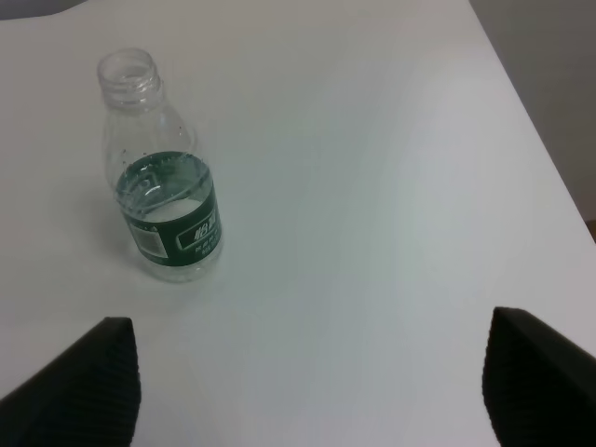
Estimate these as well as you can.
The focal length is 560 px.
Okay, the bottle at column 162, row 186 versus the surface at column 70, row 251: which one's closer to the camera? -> bottle at column 162, row 186
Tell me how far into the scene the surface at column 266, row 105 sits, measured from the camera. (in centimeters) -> 50.0
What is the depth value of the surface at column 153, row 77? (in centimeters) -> 28.4
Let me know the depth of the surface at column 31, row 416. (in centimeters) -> 7.9
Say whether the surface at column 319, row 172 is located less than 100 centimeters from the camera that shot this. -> yes
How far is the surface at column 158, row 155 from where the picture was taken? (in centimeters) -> 31.2
